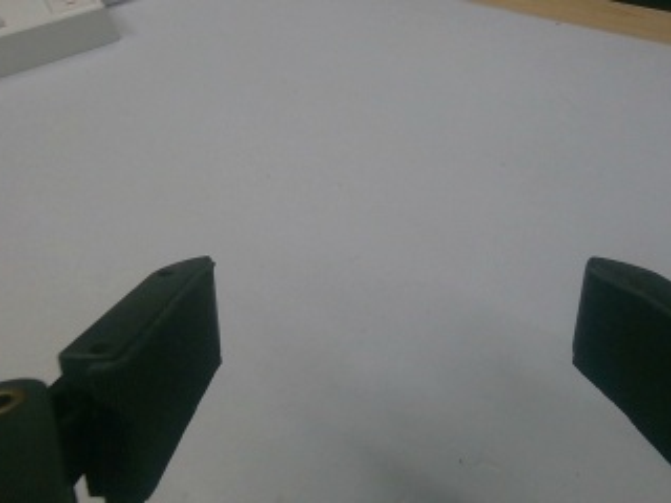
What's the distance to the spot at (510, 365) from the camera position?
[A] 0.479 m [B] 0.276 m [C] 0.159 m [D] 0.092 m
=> C
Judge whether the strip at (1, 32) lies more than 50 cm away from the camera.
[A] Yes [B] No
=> B
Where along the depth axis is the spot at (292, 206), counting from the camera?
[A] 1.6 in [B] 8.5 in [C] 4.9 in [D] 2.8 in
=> B
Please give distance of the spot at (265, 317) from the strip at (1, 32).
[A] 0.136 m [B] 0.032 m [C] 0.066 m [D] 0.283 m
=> D
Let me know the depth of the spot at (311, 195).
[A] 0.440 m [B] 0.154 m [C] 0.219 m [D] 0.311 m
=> C
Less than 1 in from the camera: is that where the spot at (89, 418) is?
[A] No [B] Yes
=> A
